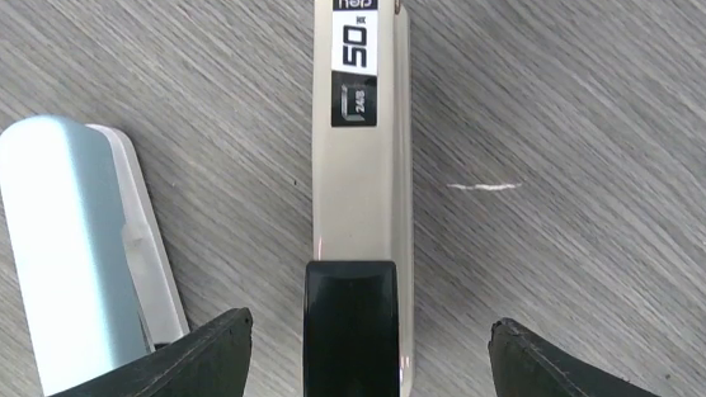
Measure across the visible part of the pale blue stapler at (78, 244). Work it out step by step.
True size ~ 4.8 cm
Opposite edges: (15, 263), (155, 222)
Size in the image = sqrt((155 - 15)**2 + (263 - 222)**2) = 146 px
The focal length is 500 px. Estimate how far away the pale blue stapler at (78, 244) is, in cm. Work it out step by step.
Distance = focal length * true size / size in the image = 500 * 4.8 / 146 = 16.4 cm
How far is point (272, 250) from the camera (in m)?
0.191
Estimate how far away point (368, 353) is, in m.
0.136
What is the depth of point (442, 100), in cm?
17.7
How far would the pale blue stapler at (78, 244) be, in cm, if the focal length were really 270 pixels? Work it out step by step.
Distance = focal length * true size / size in the image = 270 * 4.8 / 146 = 8.9 cm
